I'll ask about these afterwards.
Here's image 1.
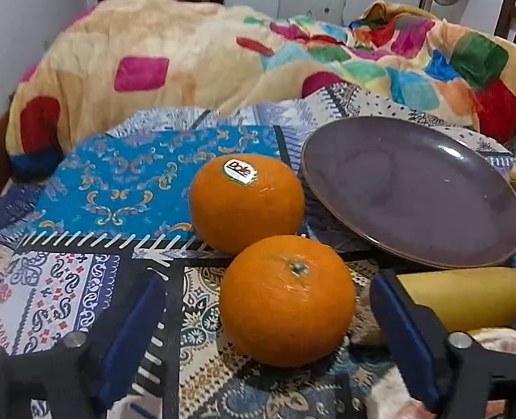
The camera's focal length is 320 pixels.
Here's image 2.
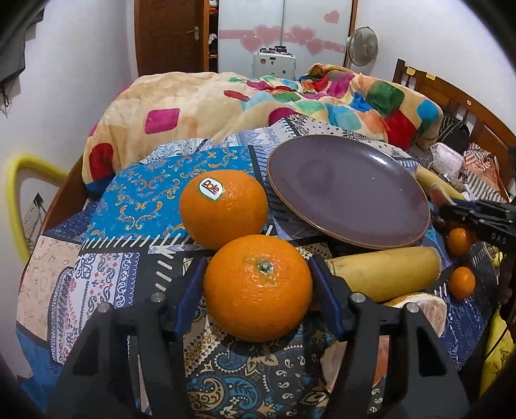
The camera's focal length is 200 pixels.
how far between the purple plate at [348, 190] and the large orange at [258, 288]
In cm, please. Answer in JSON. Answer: {"result_cm": 16.4}
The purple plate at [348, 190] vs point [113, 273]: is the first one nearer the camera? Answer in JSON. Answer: {"result": false}
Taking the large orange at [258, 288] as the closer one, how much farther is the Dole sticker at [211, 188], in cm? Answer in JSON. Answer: {"result_cm": 3.5}
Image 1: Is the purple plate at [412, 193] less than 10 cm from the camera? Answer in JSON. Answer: {"result": false}
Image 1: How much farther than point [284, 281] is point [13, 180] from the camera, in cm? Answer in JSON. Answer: {"result_cm": 36.5}
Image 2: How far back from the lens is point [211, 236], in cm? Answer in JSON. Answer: {"result_cm": 12.2}
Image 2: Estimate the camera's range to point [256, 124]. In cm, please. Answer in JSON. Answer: {"result_cm": 40.5}
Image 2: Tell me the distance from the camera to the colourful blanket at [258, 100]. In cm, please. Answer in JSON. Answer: {"result_cm": 43.6}
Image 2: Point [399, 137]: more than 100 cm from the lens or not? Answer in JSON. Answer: {"result": false}
